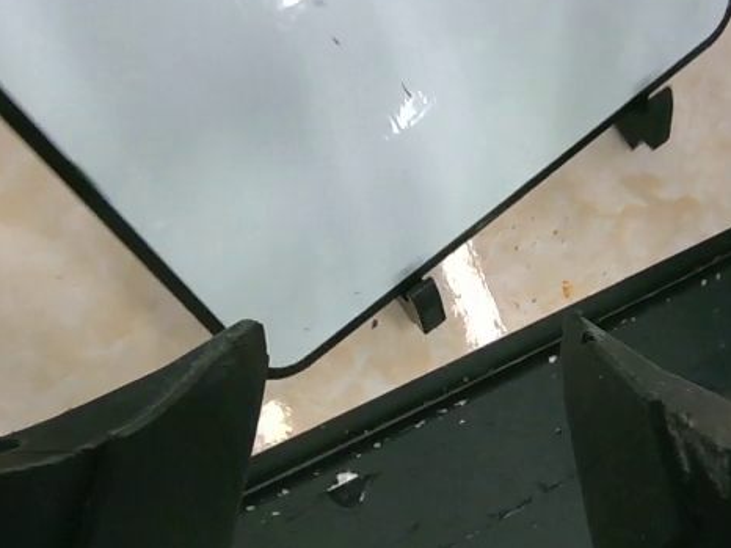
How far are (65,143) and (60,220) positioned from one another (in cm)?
10.8

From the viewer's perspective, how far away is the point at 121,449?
0.267 feet

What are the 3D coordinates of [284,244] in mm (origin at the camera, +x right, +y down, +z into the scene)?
(-29, -11, 228)

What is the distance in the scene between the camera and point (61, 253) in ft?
0.88

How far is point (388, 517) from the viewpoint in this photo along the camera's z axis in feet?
0.97

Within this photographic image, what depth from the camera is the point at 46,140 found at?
17.0 centimetres

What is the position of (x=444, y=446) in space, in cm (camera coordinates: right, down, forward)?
(3.9, 8.5, 30.2)

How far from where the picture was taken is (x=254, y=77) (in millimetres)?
189

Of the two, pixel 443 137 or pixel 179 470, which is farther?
pixel 443 137

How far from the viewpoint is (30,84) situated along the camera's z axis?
160 millimetres

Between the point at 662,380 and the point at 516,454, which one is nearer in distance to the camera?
the point at 662,380

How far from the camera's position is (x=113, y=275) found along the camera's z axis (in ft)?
0.90

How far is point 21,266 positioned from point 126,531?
21.9 centimetres

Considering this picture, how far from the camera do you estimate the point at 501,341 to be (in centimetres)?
31.1

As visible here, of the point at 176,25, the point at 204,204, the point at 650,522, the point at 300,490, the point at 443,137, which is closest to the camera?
the point at 650,522

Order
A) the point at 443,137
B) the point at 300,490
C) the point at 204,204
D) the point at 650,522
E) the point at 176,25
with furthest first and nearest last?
the point at 300,490 > the point at 443,137 > the point at 204,204 > the point at 176,25 > the point at 650,522

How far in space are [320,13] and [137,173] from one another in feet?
0.24

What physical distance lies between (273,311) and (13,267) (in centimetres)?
11.5

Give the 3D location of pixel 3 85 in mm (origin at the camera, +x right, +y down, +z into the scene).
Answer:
(-91, -47, 158)

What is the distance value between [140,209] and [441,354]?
0.17m

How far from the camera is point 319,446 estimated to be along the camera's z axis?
0.29 m

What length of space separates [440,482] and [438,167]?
15.5cm

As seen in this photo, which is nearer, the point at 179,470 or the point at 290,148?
the point at 179,470
